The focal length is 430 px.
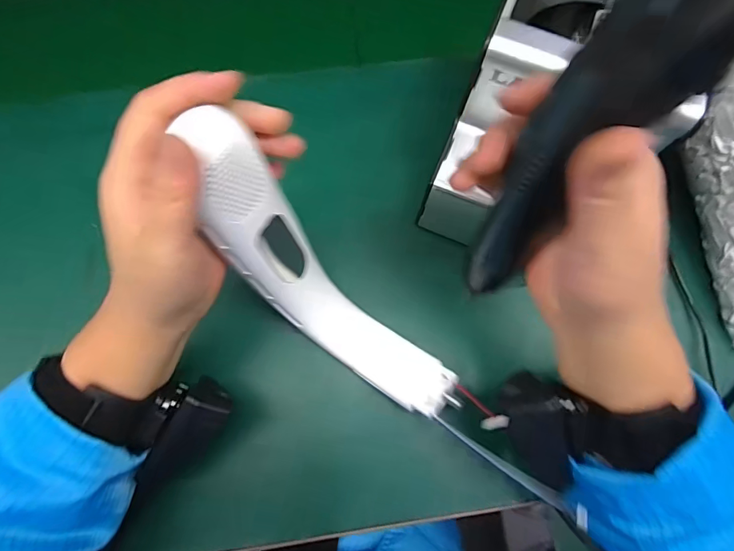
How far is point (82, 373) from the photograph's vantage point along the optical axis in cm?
23.3

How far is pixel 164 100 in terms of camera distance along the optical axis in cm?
19.9

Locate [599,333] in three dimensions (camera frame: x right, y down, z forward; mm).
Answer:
(115, 29, 215)

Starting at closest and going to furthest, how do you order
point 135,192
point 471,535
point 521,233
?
1. point 135,192
2. point 521,233
3. point 471,535

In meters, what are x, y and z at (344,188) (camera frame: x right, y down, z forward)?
(-0.020, -0.077, 0.388)

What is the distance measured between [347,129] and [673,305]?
31.9 centimetres

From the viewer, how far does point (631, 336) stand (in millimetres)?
211

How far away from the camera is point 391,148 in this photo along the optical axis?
386 mm

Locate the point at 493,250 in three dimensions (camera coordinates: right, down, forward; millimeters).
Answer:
(71, -14, 243)

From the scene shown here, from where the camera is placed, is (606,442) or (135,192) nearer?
(135,192)

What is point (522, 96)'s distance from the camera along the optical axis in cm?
18.3

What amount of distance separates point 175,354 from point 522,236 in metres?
0.21

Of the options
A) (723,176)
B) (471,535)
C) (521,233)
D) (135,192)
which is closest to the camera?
(135,192)

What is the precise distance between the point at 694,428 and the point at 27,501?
332 mm

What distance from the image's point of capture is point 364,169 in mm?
389

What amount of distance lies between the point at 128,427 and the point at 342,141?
277mm

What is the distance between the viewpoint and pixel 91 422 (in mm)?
231

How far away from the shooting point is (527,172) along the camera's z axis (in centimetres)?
19.8

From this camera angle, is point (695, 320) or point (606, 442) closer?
point (606, 442)

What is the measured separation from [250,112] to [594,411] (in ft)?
0.80

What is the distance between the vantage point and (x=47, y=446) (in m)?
0.22

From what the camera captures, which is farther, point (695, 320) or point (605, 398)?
point (695, 320)

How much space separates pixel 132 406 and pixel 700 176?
439mm
